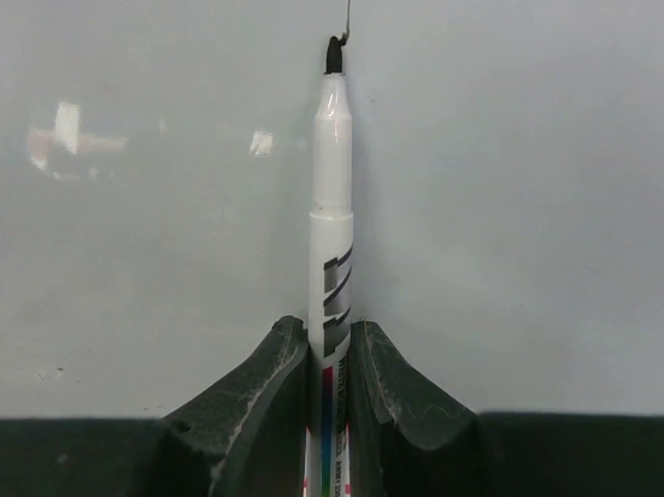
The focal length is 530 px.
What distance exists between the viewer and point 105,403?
20.0 centimetres

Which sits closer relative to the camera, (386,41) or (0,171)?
(386,41)

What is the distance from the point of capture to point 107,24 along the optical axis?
113mm

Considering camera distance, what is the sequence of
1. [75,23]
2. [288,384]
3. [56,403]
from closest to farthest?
[288,384]
[75,23]
[56,403]

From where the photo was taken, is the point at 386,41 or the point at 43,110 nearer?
the point at 386,41

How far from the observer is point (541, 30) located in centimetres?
10.0

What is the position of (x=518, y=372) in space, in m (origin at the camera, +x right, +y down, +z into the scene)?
(0.055, 0.037, 0.152)

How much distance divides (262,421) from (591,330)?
103 millimetres

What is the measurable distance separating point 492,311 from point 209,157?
0.277 ft

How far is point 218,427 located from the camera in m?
0.072

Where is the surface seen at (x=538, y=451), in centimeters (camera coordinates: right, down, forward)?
(1.2, 1.2, 3.0)

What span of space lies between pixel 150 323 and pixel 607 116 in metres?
0.140

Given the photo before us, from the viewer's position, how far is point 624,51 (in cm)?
9.9

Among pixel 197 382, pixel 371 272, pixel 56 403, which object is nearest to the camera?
pixel 371 272

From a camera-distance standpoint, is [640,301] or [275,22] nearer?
[275,22]

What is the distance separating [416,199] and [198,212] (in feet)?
0.187

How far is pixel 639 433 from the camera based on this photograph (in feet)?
0.102

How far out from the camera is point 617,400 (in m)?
0.151

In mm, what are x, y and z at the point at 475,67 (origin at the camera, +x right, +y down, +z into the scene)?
(29, -36, 106)

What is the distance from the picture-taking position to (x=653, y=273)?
0.126m

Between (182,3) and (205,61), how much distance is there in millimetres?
12

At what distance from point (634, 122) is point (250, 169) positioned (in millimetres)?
85

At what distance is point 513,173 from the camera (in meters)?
0.118
